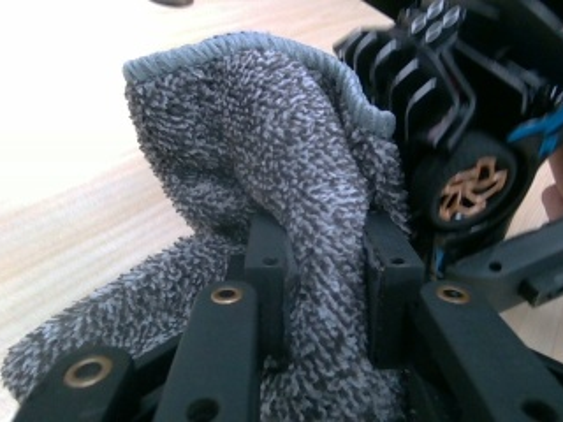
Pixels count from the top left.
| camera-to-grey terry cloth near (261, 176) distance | 9.4 centimeters |
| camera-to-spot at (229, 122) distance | 9.6 centimeters |
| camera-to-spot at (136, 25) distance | 29.7 centimeters |
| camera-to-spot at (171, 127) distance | 9.8 centimeters |
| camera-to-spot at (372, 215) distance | 9.4 centimeters |
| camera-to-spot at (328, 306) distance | 7.9 centimeters |
